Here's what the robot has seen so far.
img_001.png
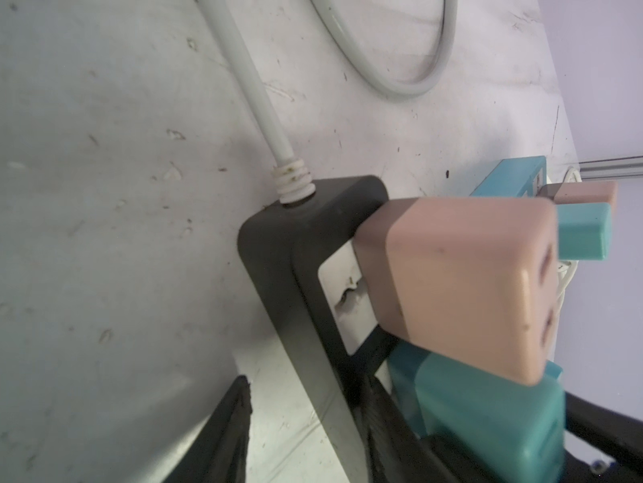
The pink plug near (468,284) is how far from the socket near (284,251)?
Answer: 4.7 cm
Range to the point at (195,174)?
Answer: 8.3 cm
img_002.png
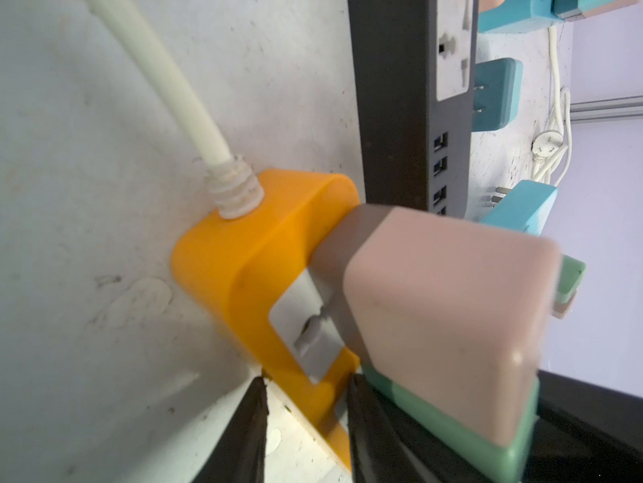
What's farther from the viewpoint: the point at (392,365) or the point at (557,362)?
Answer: the point at (557,362)
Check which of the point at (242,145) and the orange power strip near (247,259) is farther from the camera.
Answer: the point at (242,145)
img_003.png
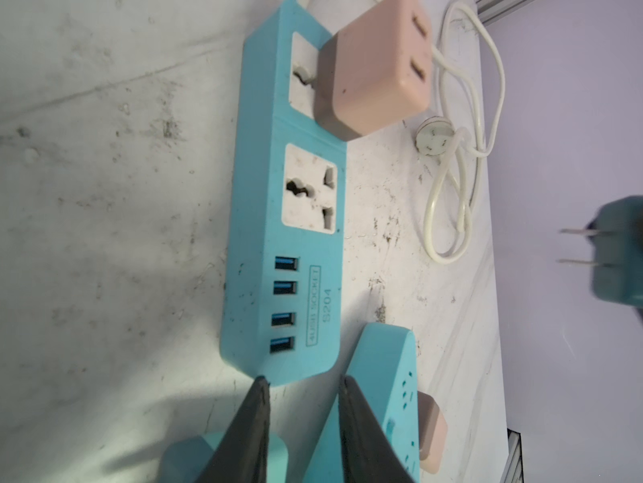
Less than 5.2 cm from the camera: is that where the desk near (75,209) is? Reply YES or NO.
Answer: NO
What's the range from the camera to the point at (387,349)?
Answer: 17.6 cm
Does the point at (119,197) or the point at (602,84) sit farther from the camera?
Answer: the point at (602,84)
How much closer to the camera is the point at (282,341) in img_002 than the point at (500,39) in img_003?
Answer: 41.9 cm
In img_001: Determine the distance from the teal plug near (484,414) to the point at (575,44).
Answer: 52.0 cm
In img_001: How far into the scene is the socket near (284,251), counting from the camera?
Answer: 7.6 cm
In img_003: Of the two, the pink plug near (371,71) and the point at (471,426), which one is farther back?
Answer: the point at (471,426)
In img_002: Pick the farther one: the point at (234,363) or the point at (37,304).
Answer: the point at (234,363)
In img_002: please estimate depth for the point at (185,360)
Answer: 8.3 cm
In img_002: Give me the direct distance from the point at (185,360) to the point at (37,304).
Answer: 4.0 cm
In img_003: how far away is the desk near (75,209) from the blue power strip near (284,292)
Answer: 8.0 cm
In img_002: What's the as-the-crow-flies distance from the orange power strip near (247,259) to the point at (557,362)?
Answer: 76.3 cm
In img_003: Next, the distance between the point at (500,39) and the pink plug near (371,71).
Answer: 55.1 cm
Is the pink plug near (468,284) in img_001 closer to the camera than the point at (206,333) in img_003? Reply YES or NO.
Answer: YES
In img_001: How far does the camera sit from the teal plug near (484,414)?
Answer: 7.9 cm
